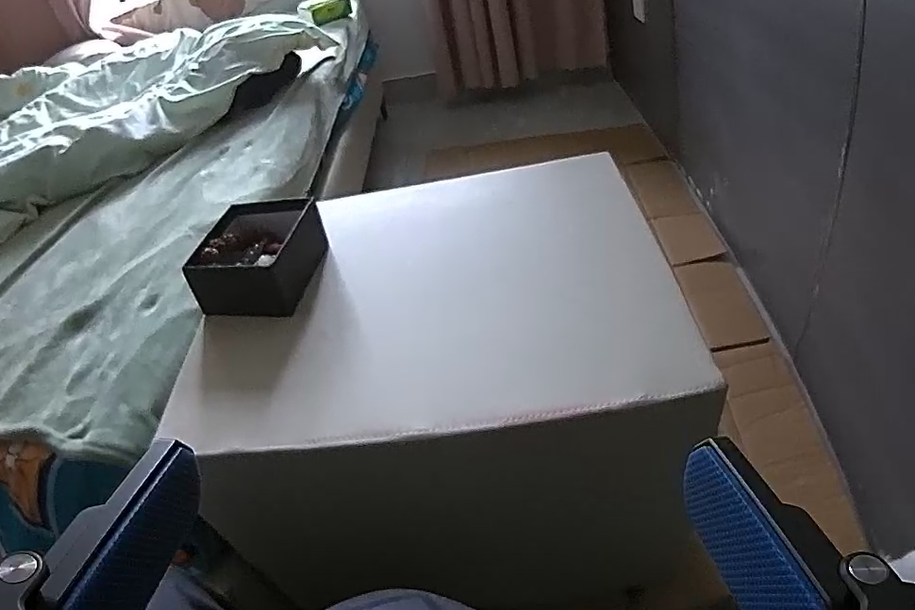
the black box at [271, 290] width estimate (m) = 0.141
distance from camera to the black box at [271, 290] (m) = 0.503
